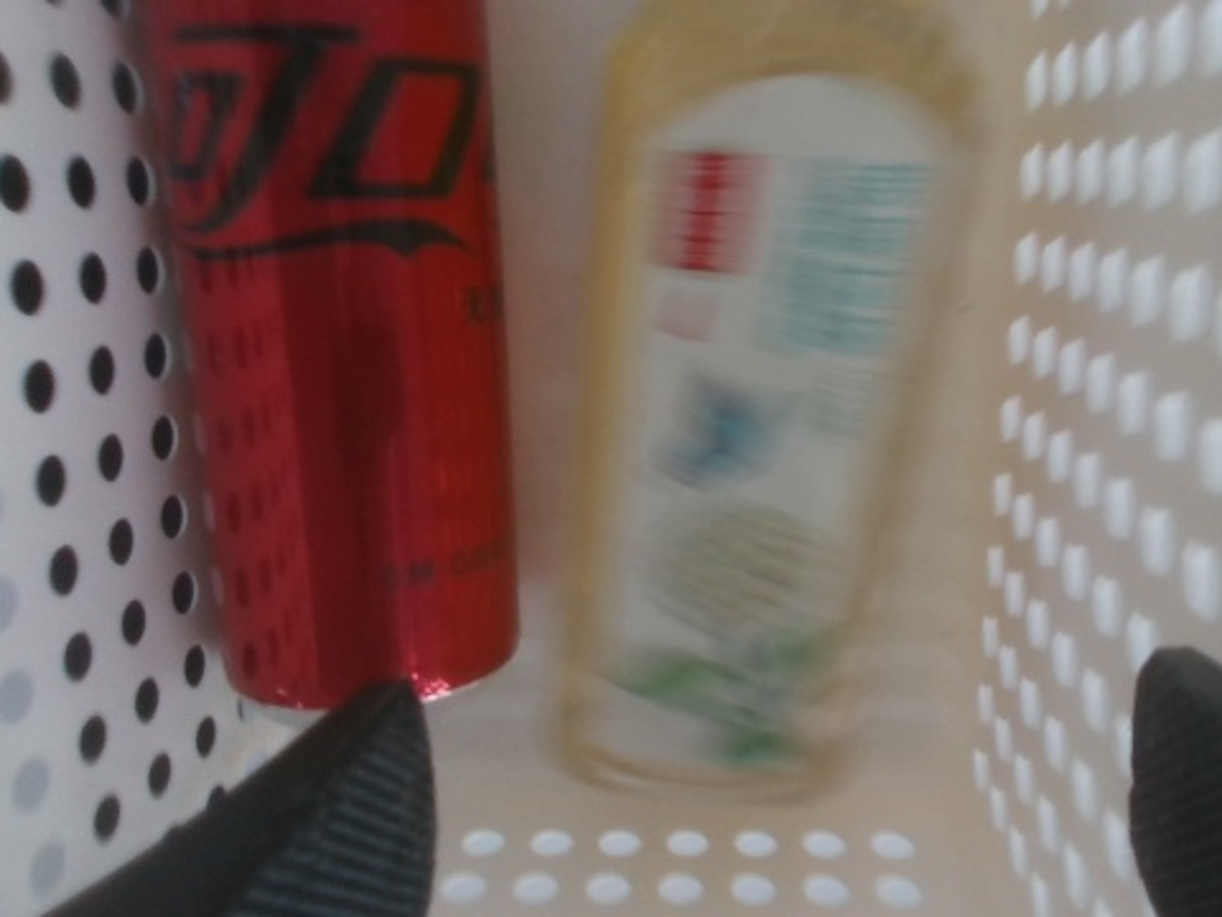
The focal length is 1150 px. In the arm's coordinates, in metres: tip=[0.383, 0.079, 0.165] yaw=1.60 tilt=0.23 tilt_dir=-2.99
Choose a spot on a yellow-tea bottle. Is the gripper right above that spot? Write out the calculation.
Yellow-tea bottle: at (767, 406)
Where the gripper would land: (798, 527)
Error right in the picture: about -0.004 m
Error up in the picture: about 0.025 m
Picture right, in the arm's axes = (cos(yaw), sin(yaw)) = (cos(1.60), sin(1.60)) = (-0.029, 1.000)
Picture up, in the arm's axes = (-sin(yaw), cos(yaw)) = (-1.000, -0.029)
Move = error right * picture right + error up * picture up = -0.004 * (-0.029, 1.000) + 0.025 * (-1.000, -0.029) = (-0.025, -0.005) m
Target = tip + move = (0.383, 0.079) + (-0.025, -0.005) = (0.358, 0.074) m
Length of the move = sqrt((-0.025)^2 + (-0.005)^2) = 0.025 m
Lined up (within 0.02 m)? 0.025 >= 0.02, so no
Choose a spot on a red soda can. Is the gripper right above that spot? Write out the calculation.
Red soda can: at (334, 332)
Where the gripper would land: (798, 527)
Error right in the picture: about -0.076 m
Error up in the picture: about 0.042 m
Picture right, in the arm's axes = (cos(yaw), sin(yaw)) = (cos(1.60), sin(1.60)) = (-0.029, 1.000)
Picture up, in the arm's axes = (-sin(yaw), cos(yaw)) = (-1.000, -0.029)
Move = error right * picture right + error up * picture up = -0.076 * (-0.029, 1.000) + 0.042 * (-1.000, -0.029) = (-0.040, -0.077) m
Target = tip + move = (0.383, 0.079) + (-0.040, -0.077) = (0.343, 0.002) m
Length of the move = sqrt((-0.040)^2 + (-0.077)^2) = 0.087 m
Lined up (within 0.02 m)? 0.087 >= 0.02, so no
